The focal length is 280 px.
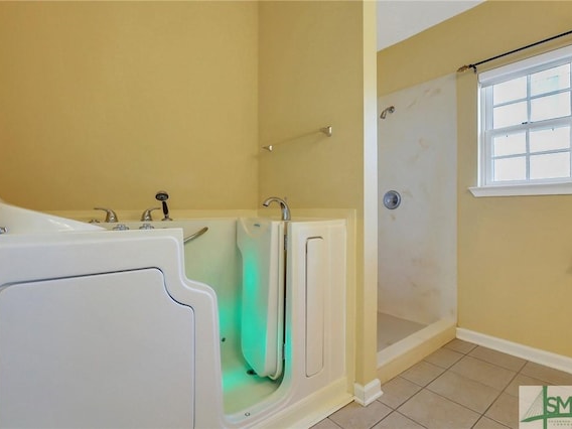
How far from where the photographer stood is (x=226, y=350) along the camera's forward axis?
5.31 ft

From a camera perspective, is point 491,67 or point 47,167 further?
point 491,67

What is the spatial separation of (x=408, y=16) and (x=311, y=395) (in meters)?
2.75

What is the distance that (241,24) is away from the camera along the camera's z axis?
2.15 meters

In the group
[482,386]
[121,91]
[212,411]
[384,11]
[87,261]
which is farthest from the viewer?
[384,11]

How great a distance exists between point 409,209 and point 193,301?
2.04 m

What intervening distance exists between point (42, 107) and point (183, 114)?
72 cm

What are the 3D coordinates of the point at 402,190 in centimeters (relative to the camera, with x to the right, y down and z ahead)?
(105, -21, 242)

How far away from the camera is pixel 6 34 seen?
147 centimetres

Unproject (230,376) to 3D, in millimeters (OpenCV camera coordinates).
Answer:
(-284, 836, 1442)

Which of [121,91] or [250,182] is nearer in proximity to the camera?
[121,91]

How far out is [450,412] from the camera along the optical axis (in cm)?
125

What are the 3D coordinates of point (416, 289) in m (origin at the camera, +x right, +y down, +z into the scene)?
(1.13, 0.65, 2.31)

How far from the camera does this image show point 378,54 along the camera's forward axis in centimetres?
264

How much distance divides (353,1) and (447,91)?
1.20 metres

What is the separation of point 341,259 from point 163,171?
4.21 ft

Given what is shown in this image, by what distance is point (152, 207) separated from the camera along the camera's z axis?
1.81 meters

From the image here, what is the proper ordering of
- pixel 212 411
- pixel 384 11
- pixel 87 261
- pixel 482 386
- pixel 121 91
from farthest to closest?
1. pixel 384 11
2. pixel 121 91
3. pixel 482 386
4. pixel 212 411
5. pixel 87 261

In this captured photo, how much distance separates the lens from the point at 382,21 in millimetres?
2261

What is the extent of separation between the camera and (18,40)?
4.90ft

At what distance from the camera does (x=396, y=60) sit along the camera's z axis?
8.17ft

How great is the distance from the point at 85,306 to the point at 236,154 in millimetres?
1550

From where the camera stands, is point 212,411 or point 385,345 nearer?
point 212,411
